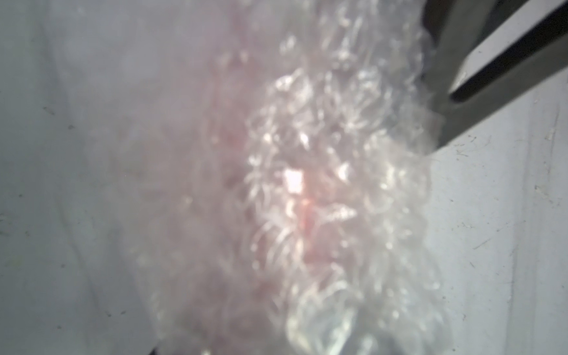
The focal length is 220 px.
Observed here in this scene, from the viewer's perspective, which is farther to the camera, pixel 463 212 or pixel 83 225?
pixel 463 212

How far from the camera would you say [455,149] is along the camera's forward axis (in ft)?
0.39

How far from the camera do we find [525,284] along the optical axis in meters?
0.14

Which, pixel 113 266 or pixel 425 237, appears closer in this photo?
pixel 113 266

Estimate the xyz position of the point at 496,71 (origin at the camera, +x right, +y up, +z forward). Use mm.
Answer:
(61, 29, 63)

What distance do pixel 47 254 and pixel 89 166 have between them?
0.04 metres

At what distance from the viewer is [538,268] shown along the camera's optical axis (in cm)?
13.9

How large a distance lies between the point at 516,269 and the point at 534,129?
79 millimetres

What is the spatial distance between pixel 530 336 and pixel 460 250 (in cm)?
8.3

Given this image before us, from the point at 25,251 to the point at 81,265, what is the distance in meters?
0.02

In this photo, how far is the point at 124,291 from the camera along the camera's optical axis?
0.335 feet

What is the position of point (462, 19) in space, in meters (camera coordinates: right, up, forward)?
(0.051, 0.042, 0.062)

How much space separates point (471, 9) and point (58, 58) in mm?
146

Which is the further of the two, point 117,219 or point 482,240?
point 482,240

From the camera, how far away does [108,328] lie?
103 mm

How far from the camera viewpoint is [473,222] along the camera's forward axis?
0.418 ft

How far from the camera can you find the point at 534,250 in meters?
0.14

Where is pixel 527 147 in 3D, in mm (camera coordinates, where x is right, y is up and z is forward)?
(141, 16, 127)

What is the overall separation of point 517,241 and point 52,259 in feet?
0.81

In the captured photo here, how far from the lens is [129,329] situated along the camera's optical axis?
10.5 cm

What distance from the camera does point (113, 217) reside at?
10.5 centimetres
